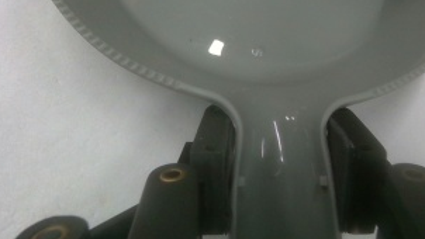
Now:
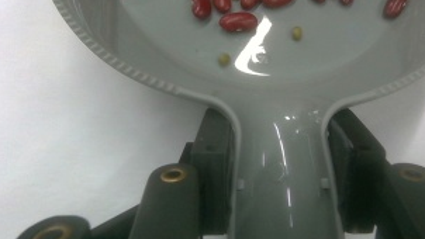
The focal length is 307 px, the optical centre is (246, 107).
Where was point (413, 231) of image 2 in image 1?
on the gripper
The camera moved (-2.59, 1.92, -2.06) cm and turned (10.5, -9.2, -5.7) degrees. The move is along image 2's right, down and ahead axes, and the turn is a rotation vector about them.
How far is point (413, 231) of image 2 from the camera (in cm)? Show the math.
In image 1: it moves with the camera, so can't triangulate
Depth by eye ≈ 5.5 cm
